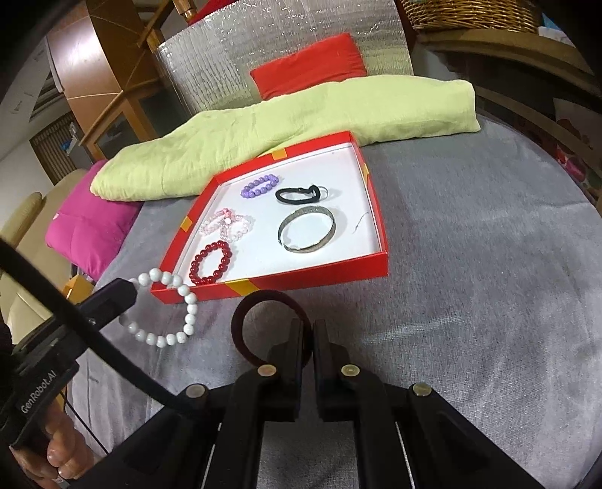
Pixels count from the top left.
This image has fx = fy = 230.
Depth reading at the spot at pixel <299, 249>? Reply in plain English. Answer: Maybe 221 mm.
I'd like the distance from the camera to the spot at pixel <382, 229>. Reply in plain English. Answer: The depth is 176 mm.
Estimate the camera's range to the spot at pixel <160, 305>. Reply in plain English. Answer: Around 258 mm.
Depth difference? the spot at pixel <330, 73> vs. the spot at pixel <403, 293>. Reply in plain English. Answer: The spot at pixel <330, 73> is 421 mm farther back.
the camera and the spot at pixel <335, 351> less than 60 mm apart? Answer: no
Find the depth of the spot at pixel <433, 385>. Reply in plain English. Answer: Maybe 119 mm.
Compute the norm of the vector from the spot at pixel <382, 229> to the spot at pixel <299, 249>. Reply in plain English. Answer: My estimate is 82 mm.
